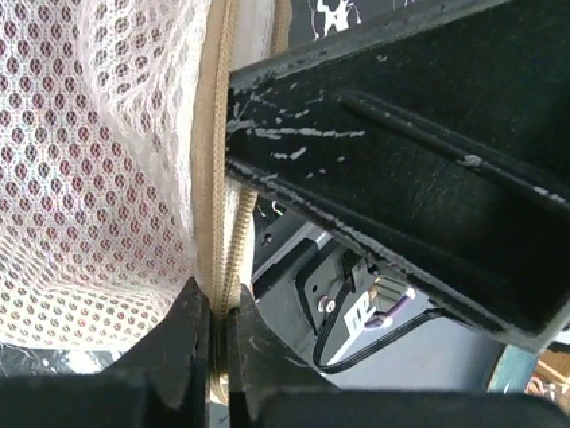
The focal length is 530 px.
1. Are the camera and the spot at [475, 260] separated by more than 8 centimeters? (yes/no)
Yes
2. Give me the range from the camera to the spot at [336, 315]. In cm, please. No need to be exact. Leave out the unit.
43
3. Depth to the spot at [352, 330], please. In cm, please. No need to be exact. Leave out the unit.
47
4. Check whether the distance from the camera to the spot at [278, 241] is below 80 centimeters. (yes/no)
Yes
5. Need depth of the spot at [382, 171] from the camera. In cm, please. No need to be exact. Leave out the unit.
10
6. Tell me how far it is between the spot at [2, 187] and the spot at [352, 330]. In cm, please. No need to be exact. Leave out the unit.
37
